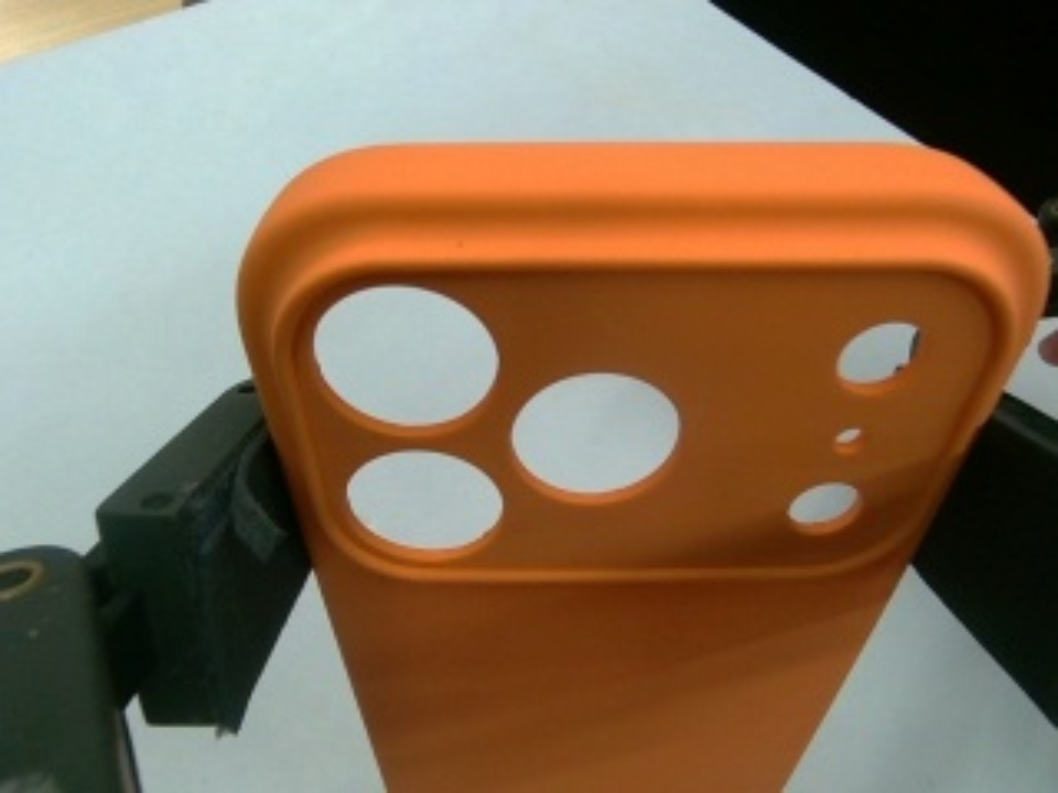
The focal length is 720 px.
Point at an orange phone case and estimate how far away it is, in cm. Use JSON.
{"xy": [603, 652], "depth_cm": 9.2}
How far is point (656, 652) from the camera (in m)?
0.09
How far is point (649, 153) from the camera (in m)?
0.06
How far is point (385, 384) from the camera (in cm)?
25.9
